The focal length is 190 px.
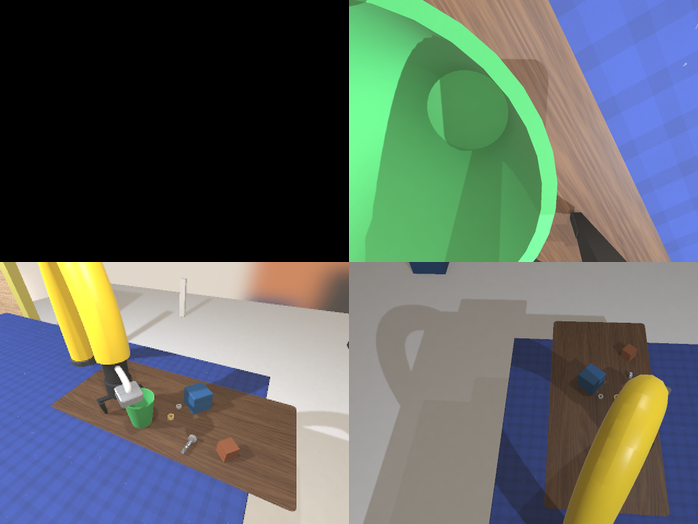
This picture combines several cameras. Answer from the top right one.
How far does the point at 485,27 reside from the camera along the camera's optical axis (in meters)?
0.100

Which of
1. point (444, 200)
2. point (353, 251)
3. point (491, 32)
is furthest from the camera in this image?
point (491, 32)

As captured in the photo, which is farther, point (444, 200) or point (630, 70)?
point (630, 70)

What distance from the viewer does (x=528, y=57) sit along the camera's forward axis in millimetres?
104

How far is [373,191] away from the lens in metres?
0.069

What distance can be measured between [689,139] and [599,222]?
82 mm

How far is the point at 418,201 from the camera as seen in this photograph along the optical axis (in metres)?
0.077

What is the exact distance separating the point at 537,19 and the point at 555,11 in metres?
0.010

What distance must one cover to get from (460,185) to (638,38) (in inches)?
4.65

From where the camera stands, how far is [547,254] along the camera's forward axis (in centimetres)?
15.0

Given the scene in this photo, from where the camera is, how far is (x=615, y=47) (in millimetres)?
104

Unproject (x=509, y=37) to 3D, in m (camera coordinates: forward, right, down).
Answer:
(0.101, -0.007, -0.049)

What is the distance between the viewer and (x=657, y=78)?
0.110 metres

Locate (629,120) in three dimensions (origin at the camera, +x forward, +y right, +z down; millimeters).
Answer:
(117, 65, -6)

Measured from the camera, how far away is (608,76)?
0.357 feet

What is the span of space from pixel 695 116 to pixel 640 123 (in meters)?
0.033

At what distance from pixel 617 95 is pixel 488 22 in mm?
82

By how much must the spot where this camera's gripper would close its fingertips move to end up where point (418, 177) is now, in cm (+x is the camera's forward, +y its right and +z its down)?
(-4.8, -3.4, -3.7)

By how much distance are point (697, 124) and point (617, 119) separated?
50mm

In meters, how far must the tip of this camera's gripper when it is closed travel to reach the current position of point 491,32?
0.114

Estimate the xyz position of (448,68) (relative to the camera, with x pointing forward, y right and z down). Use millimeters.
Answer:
(93, -36, -30)

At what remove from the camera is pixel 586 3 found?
0.319 ft

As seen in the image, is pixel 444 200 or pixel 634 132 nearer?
pixel 444 200

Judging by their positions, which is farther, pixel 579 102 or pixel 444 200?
pixel 579 102

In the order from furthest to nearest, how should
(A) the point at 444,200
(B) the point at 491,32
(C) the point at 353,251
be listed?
(B) the point at 491,32, (A) the point at 444,200, (C) the point at 353,251

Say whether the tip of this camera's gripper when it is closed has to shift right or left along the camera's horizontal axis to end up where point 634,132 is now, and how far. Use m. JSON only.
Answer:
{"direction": "right", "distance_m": 0.083}
